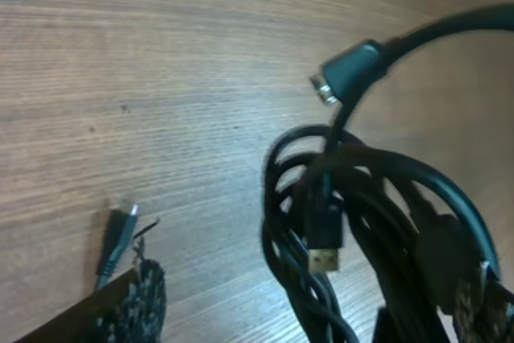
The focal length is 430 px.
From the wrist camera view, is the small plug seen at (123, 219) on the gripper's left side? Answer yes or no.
yes
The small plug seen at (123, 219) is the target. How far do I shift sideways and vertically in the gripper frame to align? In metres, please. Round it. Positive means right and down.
-0.12, 0.09
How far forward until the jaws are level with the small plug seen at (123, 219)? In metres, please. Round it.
0.14
